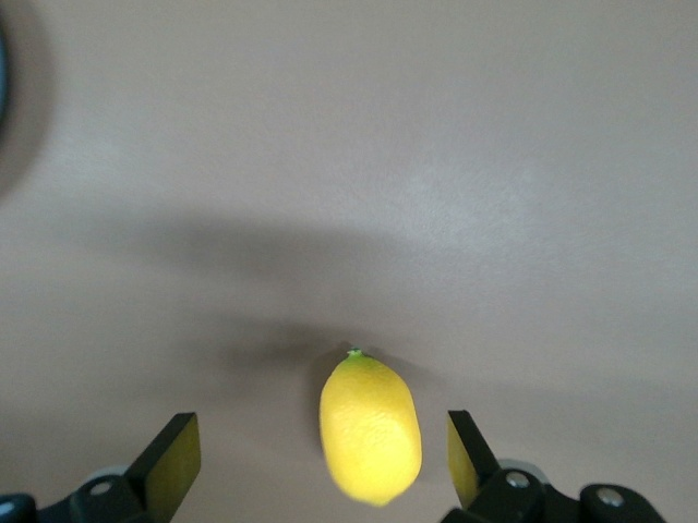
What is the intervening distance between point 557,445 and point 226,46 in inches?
14.03

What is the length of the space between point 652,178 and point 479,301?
0.140 m

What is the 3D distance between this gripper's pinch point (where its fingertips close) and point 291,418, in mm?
149

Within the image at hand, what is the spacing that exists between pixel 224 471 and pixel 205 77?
277 mm

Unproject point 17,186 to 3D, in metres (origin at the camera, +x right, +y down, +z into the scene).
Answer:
(-0.234, -0.054, 0.293)

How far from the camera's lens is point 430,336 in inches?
11.46

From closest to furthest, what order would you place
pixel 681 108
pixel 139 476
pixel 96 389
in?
pixel 139 476, pixel 681 108, pixel 96 389

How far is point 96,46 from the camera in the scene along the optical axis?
0.928ft

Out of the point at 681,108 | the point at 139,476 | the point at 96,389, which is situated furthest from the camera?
the point at 96,389

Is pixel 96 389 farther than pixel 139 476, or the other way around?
pixel 96 389

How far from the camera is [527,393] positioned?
0.292 metres

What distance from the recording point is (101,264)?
0.296m

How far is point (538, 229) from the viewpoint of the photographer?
0.926ft

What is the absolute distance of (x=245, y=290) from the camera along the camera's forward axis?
0.962ft

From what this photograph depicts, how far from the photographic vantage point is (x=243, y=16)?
27.8cm

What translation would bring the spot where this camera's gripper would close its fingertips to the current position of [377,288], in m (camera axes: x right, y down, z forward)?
(0.029, -0.043, 0.126)

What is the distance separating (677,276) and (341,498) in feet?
0.917

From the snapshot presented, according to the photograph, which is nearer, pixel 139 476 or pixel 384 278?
pixel 139 476

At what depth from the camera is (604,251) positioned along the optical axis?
0.282m

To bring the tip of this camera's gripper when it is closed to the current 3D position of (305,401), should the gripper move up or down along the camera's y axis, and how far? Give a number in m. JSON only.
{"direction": "down", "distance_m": 0.038}

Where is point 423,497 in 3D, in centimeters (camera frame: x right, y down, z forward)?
(5.2, 16.8, 30.1)

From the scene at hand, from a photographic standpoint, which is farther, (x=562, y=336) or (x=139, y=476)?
(x=562, y=336)

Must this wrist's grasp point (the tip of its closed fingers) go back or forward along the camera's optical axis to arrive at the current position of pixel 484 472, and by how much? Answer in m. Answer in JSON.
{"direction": "back", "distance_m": 0.051}

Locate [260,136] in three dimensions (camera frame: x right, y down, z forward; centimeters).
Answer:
(-6.2, -8.5, 28.4)

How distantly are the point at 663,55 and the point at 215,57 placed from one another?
293mm

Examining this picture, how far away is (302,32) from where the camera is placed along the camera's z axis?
277 mm

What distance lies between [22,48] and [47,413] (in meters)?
0.257
